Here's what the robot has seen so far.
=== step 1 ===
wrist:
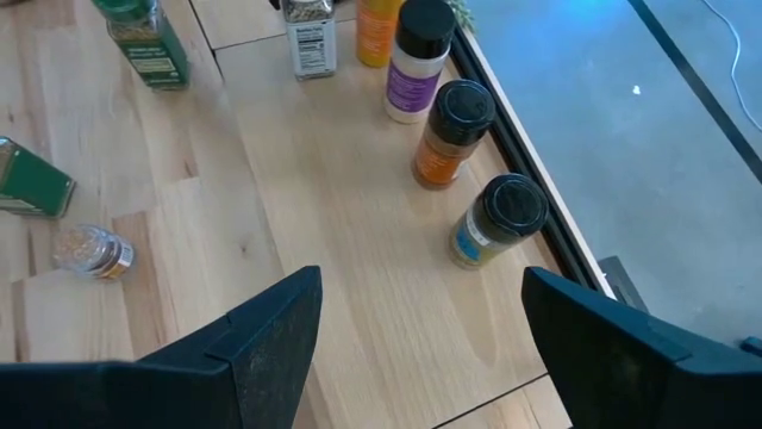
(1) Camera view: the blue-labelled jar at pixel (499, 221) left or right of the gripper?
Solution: Right.
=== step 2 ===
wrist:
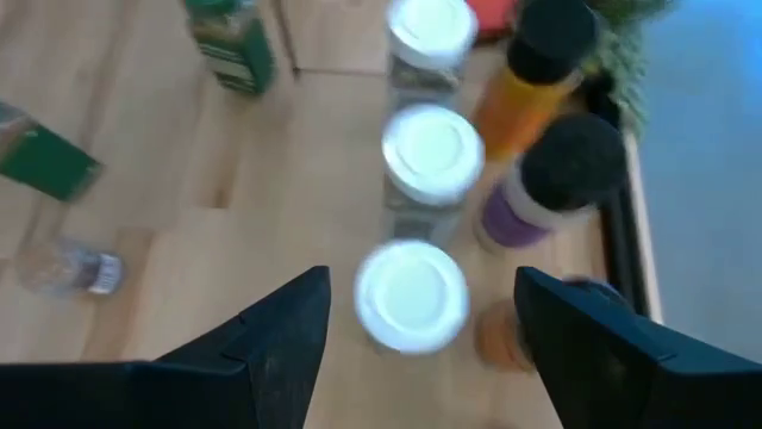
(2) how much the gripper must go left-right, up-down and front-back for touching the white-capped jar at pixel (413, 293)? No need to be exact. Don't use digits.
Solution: Left zero centimetres, down two centimetres, forward two centimetres.
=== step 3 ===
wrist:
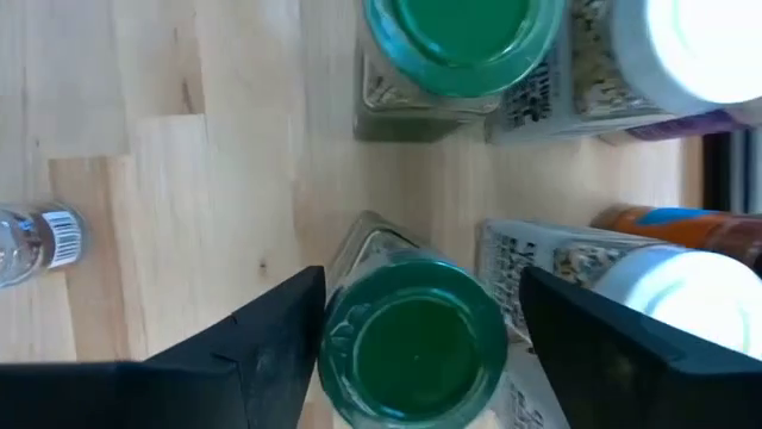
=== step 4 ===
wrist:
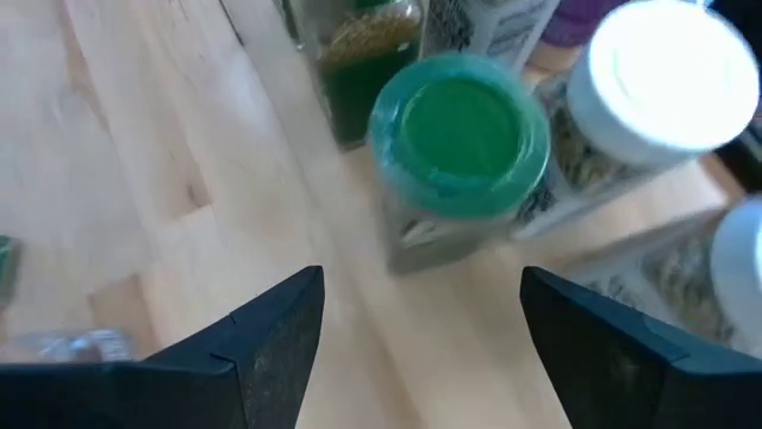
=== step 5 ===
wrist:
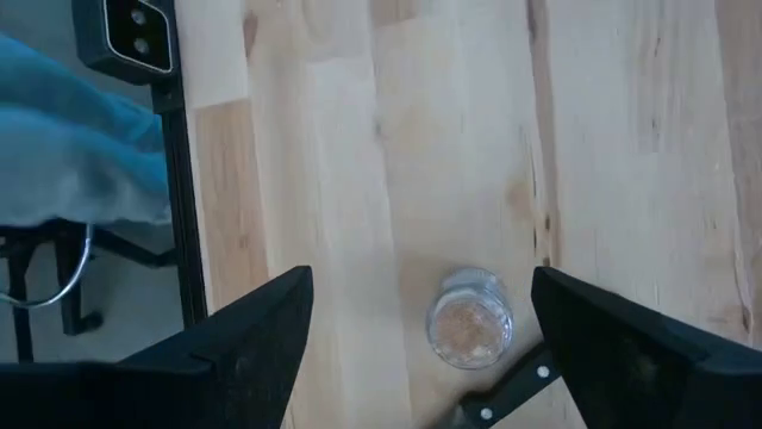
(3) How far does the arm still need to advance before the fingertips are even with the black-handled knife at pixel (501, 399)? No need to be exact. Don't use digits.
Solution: Seven centimetres.
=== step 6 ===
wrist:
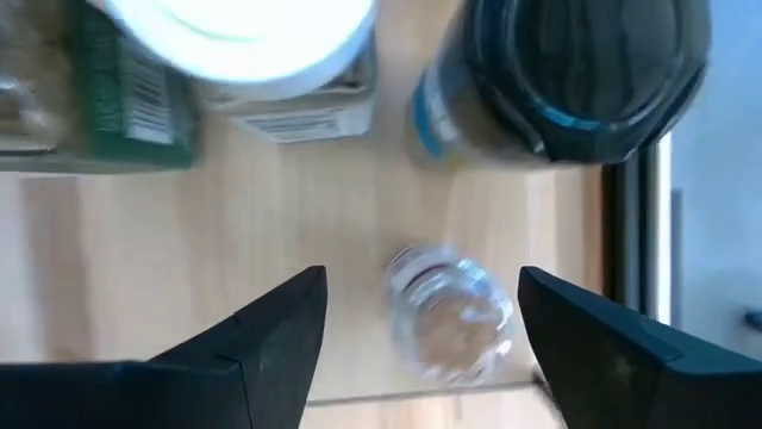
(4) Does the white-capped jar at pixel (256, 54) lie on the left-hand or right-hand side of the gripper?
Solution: Left.
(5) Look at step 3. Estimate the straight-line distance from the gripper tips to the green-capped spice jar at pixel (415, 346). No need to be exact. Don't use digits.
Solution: Three centimetres.
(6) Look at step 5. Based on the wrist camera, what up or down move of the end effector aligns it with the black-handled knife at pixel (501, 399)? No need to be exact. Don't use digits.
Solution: Down eleven centimetres.
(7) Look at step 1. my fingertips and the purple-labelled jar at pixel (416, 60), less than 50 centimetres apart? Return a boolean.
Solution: True
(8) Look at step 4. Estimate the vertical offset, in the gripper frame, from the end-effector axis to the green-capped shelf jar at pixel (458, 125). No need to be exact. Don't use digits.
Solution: Up four centimetres.
